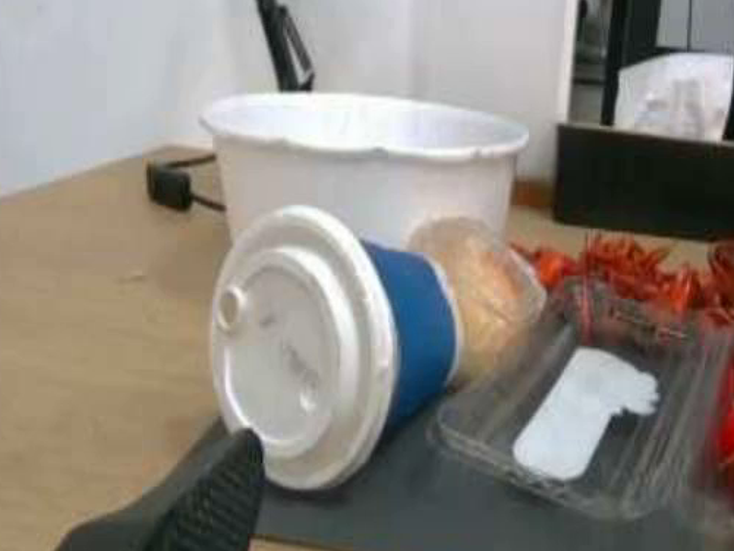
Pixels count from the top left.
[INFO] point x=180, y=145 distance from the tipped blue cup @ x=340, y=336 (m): 0.720
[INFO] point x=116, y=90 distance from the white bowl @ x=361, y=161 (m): 0.631
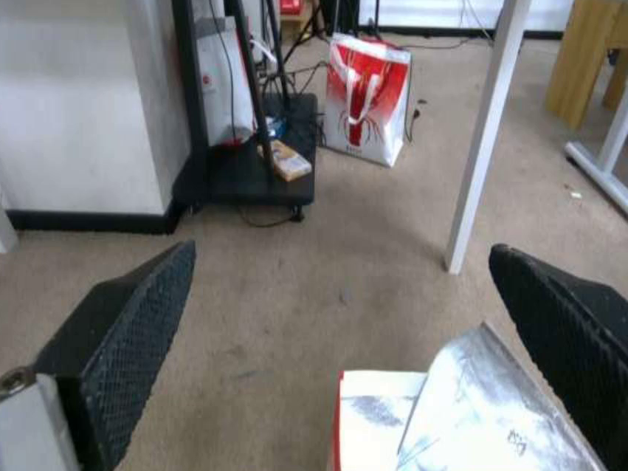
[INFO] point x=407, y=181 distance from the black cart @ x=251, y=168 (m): 0.549
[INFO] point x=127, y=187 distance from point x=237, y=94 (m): 0.376
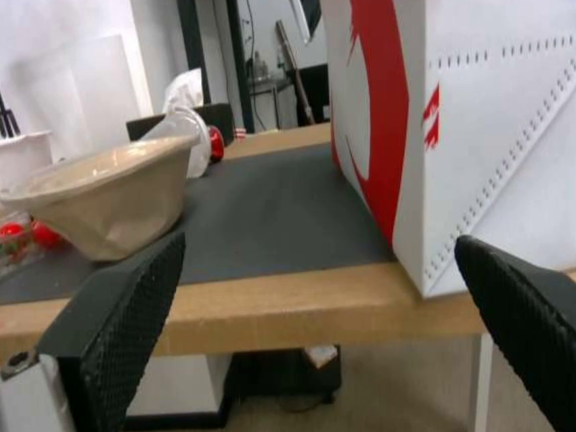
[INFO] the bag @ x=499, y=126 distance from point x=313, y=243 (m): 0.143
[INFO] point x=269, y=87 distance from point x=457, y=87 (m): 1.753
